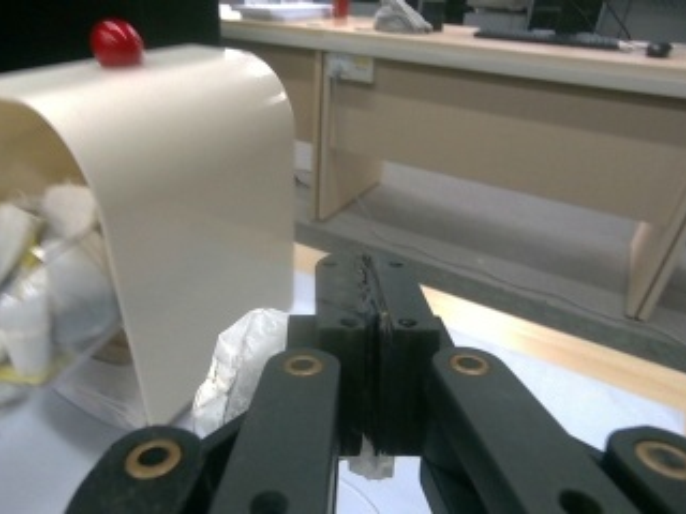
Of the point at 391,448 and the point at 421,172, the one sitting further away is the point at 421,172.
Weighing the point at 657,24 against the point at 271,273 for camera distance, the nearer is the point at 271,273.
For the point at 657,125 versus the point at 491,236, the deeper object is the point at 491,236.
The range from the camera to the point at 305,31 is one hundred fifty-three centimetres.
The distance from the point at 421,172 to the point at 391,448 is two hundred forty-seven centimetres.
